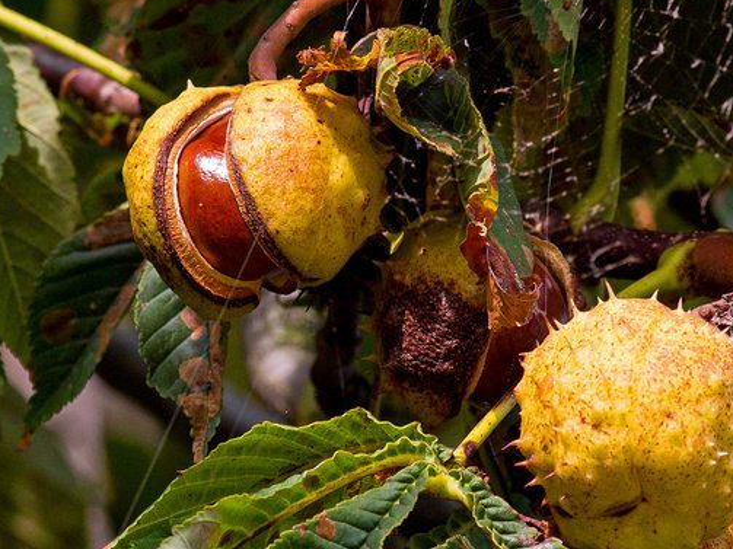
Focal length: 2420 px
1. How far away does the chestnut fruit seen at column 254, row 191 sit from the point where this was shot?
about 43 cm
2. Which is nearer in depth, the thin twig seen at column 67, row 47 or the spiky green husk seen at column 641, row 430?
the spiky green husk
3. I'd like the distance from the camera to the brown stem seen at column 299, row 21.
about 46 cm
